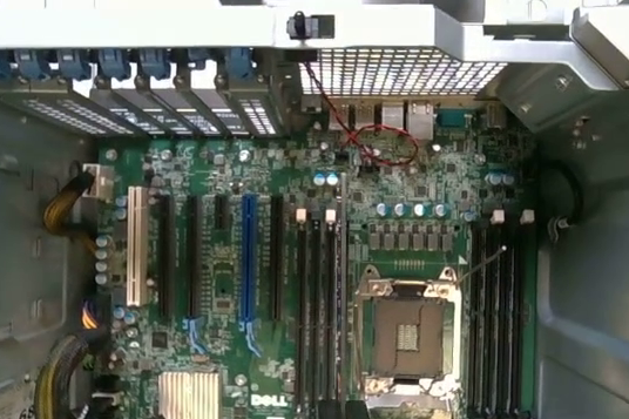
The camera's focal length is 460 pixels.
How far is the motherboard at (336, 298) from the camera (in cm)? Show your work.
Real size ≈ 30.7 cm
Edges: (113, 314), (534, 285)
Size in pixels = √((534 - 113)² + (314 - 285)²) = 422 px
Distance from the camera = focal length · real size / size in pixels = 460 · 30.7 / 422 = 33.5 cm
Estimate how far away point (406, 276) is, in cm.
33.6
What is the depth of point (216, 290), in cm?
34.3
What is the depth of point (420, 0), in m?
0.336
